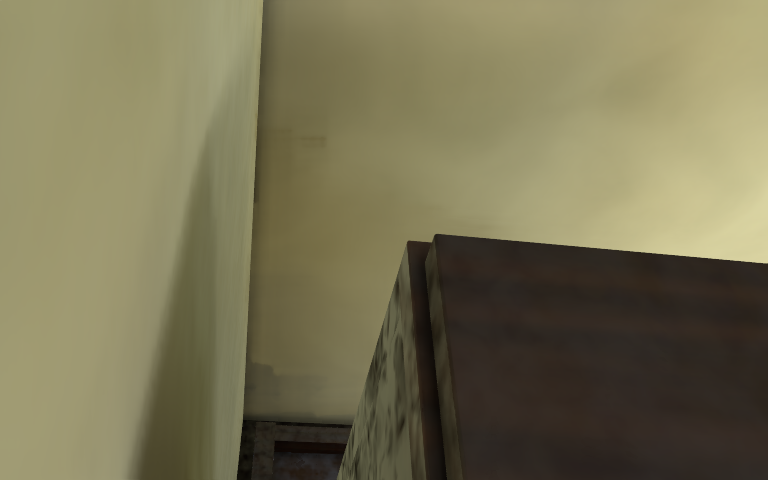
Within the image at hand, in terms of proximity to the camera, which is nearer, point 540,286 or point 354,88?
point 540,286

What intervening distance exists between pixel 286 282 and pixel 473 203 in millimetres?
585

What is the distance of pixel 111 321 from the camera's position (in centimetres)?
28.4

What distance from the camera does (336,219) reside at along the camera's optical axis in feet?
5.81

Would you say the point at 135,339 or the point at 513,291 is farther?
the point at 513,291

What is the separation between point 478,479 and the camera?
32.4 cm

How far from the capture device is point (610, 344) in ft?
1.29

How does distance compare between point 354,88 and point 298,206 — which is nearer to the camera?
point 354,88

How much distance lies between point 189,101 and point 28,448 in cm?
29.9

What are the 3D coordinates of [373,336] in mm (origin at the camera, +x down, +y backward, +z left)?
(304, -2174, 33)

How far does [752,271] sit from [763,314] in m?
0.04

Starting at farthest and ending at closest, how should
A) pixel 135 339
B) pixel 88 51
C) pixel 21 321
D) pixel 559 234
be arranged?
pixel 559 234 → pixel 135 339 → pixel 88 51 → pixel 21 321

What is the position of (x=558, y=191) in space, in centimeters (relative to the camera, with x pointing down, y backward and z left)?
(-12.2, -172.8, -43.8)

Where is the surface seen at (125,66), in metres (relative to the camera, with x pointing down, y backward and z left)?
(-0.068, -0.269, 0.101)

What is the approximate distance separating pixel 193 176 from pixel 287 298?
5.008ft

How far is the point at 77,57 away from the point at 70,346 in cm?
9.3

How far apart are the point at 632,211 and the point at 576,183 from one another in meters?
0.20

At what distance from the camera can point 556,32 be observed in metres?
1.39

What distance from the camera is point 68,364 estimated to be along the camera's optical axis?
0.745 feet

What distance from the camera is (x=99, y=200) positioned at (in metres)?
0.25

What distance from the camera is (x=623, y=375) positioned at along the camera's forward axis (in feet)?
1.24

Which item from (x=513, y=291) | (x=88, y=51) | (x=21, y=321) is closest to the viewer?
(x=21, y=321)

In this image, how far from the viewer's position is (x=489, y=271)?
414mm
